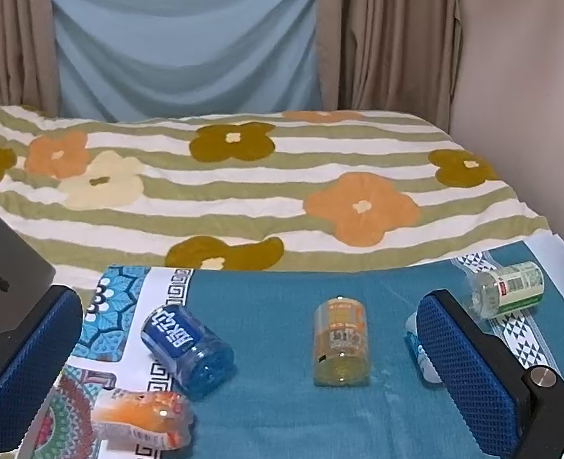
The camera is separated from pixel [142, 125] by 1.23 meters.
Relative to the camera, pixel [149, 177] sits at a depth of 1.03 meters.
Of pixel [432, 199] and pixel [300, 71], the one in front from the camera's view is pixel [432, 199].
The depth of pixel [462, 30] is 1.28 meters.
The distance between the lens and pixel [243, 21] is 1.41 meters.
